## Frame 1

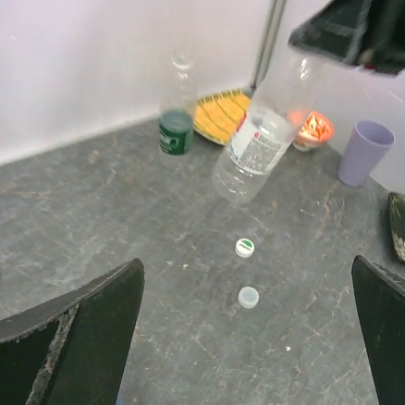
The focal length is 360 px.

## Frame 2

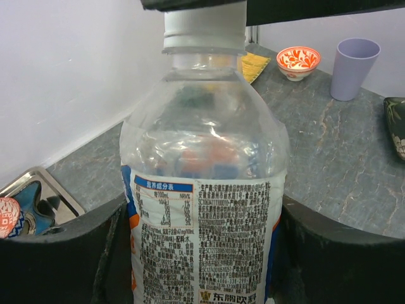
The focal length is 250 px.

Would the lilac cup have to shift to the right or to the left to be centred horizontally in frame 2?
left
